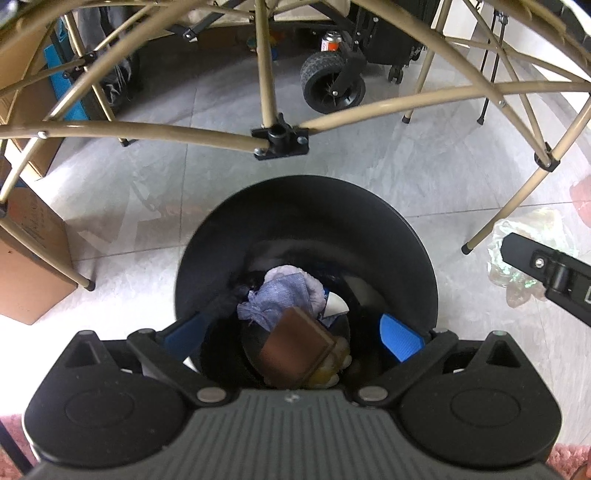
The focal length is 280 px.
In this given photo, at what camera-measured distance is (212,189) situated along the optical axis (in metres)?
0.59

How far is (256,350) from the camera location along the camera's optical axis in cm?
42.8

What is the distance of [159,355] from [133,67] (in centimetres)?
76.3

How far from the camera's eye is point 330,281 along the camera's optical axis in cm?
43.0

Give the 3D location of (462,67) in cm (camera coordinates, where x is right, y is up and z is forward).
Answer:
(13.2, 14.0, 15.1)

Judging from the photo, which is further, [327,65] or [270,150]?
[327,65]

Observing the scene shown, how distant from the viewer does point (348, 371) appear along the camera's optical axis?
14.99 inches

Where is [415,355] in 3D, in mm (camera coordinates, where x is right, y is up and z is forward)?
(38, -34, 76)

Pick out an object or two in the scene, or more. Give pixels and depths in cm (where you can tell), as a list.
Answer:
- pink sponge (296, 351): 34.0 cm
- cardboard box (26, 266)
- crumpled bluish cloth (281, 295): 38.5 cm
- black round trash bin (307, 207): 29.8 cm
- plastic bag (545, 229)
- cart wheel (332, 85): 61.4 cm

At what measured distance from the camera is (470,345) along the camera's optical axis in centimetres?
8.0

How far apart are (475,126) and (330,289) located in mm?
835

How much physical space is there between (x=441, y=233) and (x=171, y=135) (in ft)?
1.87

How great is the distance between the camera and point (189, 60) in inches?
34.46

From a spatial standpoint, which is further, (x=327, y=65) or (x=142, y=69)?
(x=142, y=69)

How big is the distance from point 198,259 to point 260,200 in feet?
0.28

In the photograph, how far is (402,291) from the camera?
26.7cm

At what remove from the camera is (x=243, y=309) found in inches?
16.16

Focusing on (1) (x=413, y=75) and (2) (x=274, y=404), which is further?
(1) (x=413, y=75)
